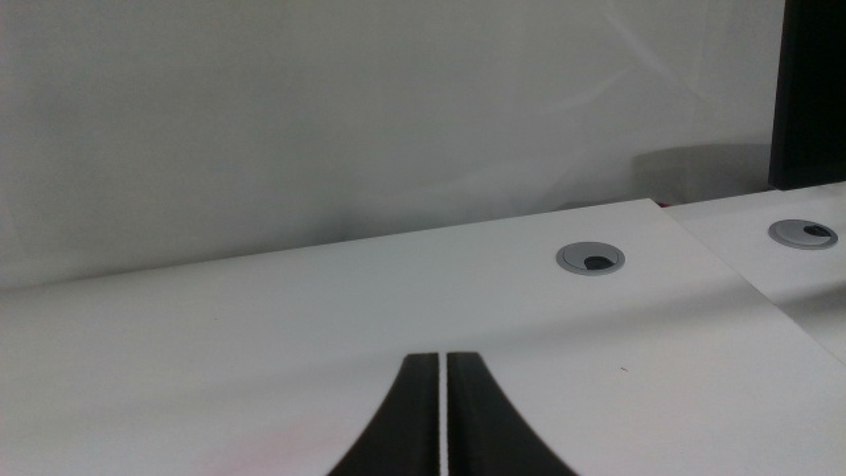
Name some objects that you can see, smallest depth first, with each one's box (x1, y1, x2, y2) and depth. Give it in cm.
1. black monitor: [769, 0, 846, 189]; 39.1 cm
2. gray cable grommet: [557, 242, 625, 276]; 52.1 cm
3. gray cable grommet: [768, 219, 838, 250]; 56.4 cm

